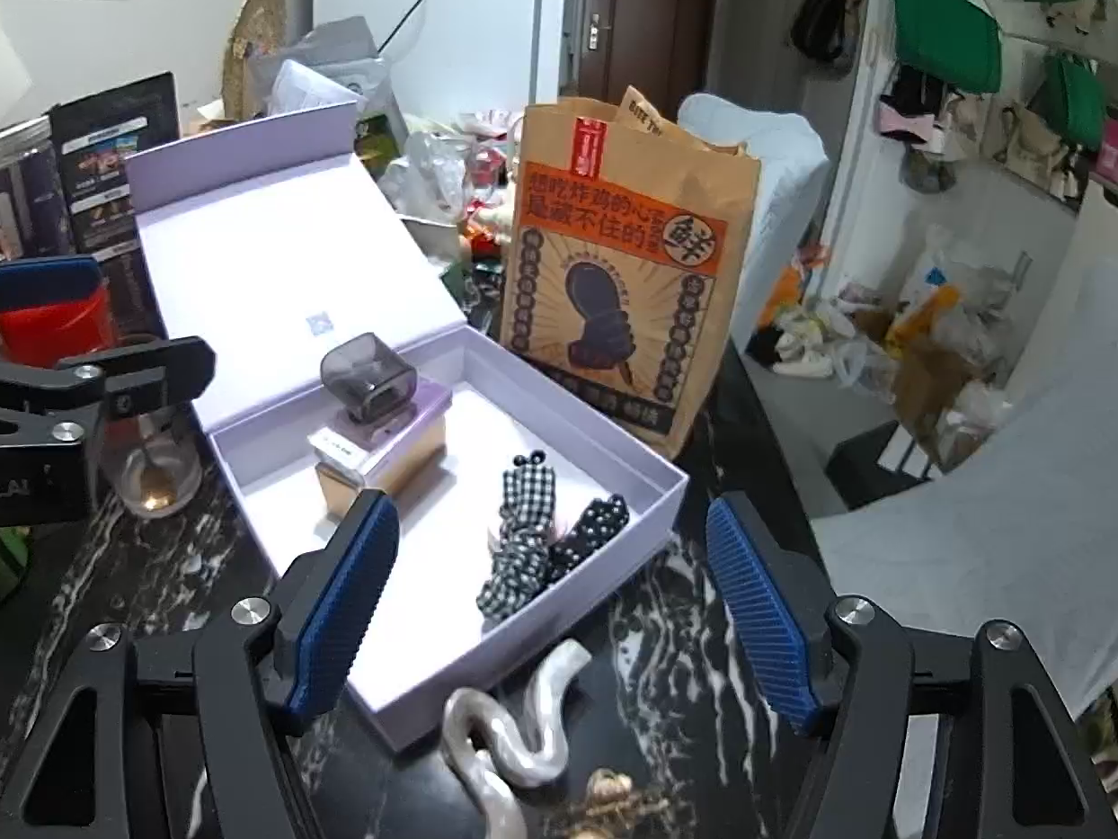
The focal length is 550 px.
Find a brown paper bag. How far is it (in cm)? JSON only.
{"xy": [632, 224], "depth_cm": 33.5}
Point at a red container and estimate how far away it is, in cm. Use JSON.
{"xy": [82, 334], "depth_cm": 29.5}
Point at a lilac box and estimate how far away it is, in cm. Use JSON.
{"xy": [277, 253], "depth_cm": 40.2}
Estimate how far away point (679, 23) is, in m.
3.318
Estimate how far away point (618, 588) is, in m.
0.316
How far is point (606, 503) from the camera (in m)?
0.338
